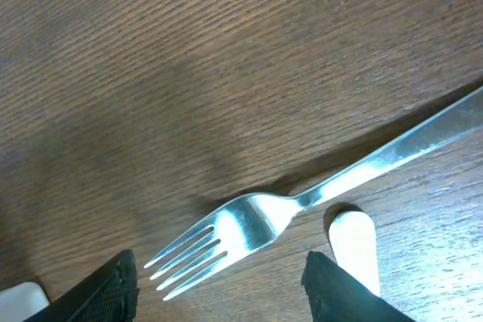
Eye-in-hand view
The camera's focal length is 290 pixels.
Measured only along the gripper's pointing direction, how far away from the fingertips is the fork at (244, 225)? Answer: 1.5 inches
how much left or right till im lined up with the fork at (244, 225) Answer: 0.5 inches right
